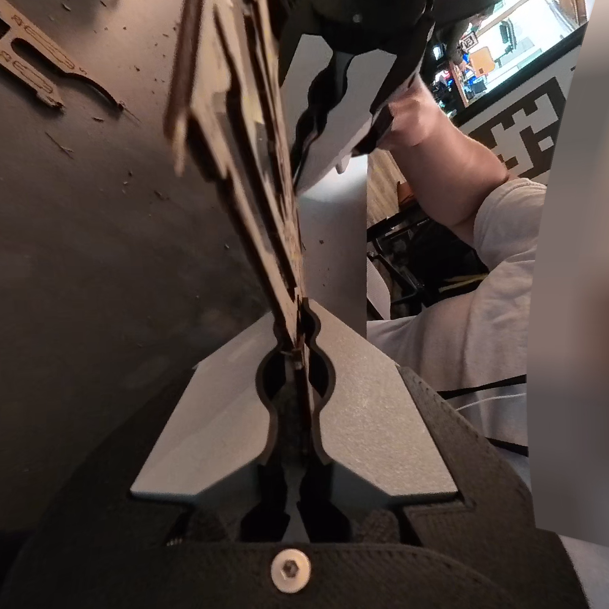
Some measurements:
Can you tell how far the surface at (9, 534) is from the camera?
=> around 3.2 inches
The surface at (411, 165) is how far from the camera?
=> around 15.8 inches
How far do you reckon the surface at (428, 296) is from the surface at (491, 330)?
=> around 70.4 inches
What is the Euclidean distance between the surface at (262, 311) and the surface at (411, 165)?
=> around 11.7 inches
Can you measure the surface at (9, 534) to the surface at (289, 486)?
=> around 4.5 inches
